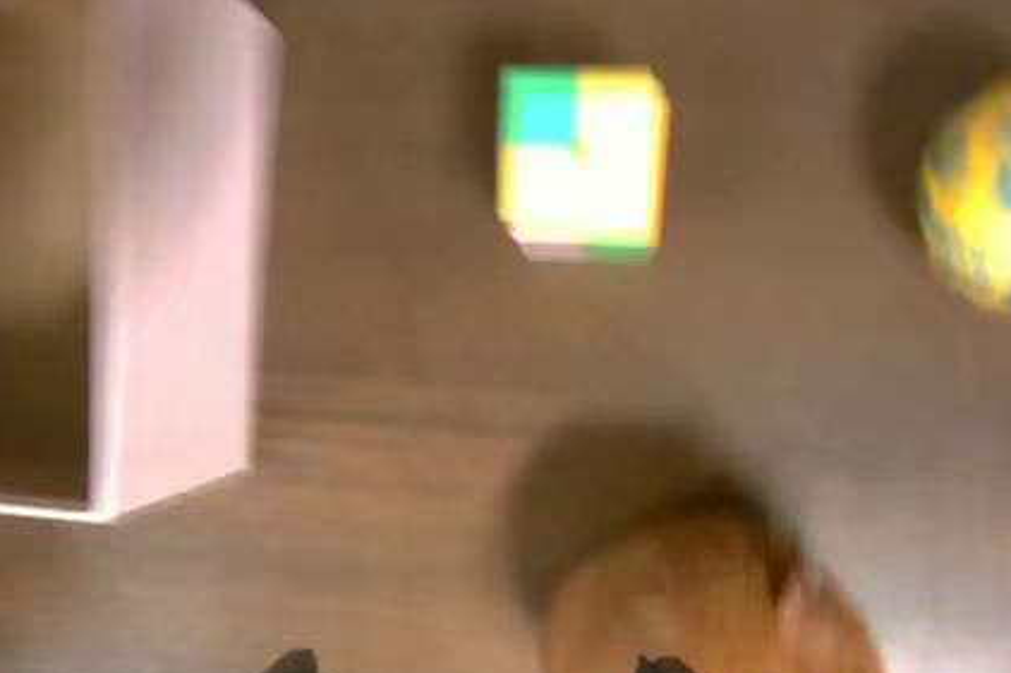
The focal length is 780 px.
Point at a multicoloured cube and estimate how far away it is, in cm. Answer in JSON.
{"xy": [580, 113], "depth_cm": 26.0}
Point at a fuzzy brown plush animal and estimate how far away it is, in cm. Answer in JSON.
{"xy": [703, 590], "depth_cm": 26.0}
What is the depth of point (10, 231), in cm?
34.3
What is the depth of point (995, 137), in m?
0.244
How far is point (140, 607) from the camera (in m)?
0.348
